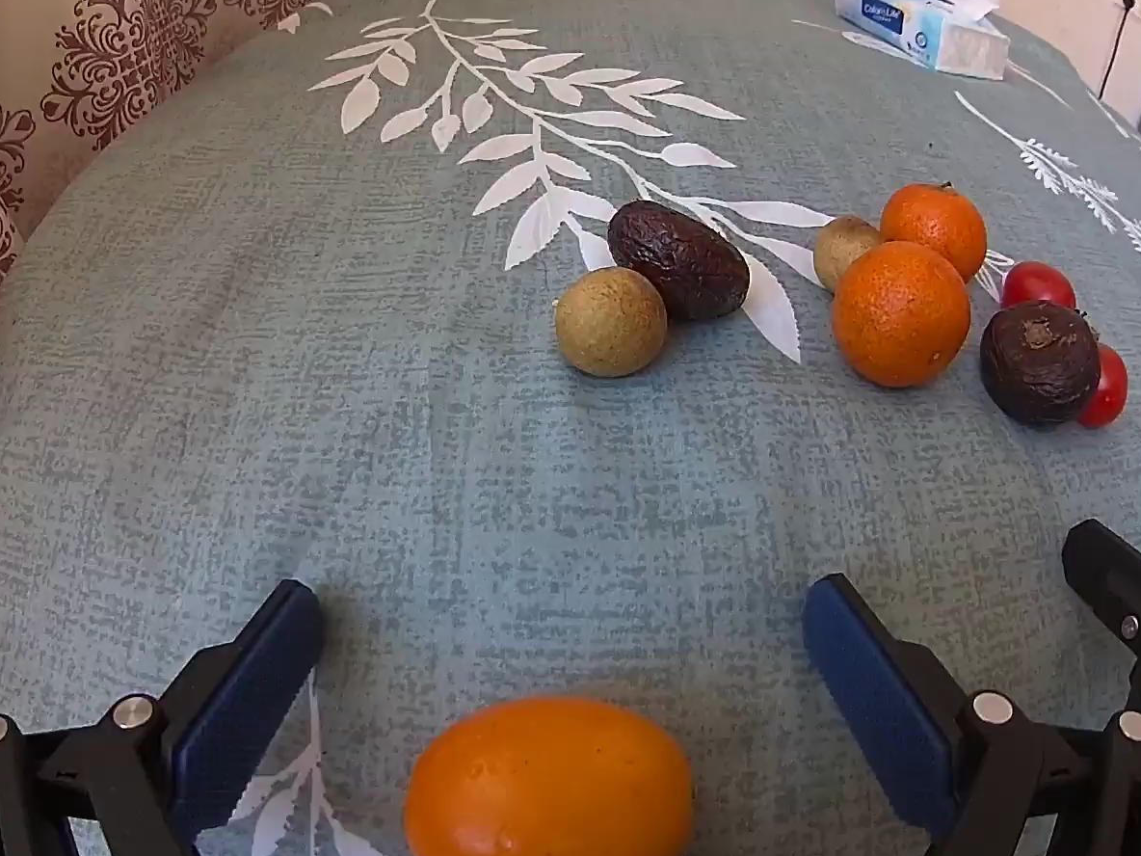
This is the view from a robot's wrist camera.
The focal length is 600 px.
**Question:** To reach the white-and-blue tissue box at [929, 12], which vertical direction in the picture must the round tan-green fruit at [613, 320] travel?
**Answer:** up

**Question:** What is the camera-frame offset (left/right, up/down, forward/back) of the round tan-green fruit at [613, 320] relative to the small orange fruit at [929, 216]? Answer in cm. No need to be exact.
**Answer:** left 10 centimetres; down 4 centimetres; back 2 centimetres

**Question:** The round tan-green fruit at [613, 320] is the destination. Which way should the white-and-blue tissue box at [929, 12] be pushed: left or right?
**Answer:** left

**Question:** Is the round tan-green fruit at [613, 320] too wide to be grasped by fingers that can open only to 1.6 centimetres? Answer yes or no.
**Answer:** yes

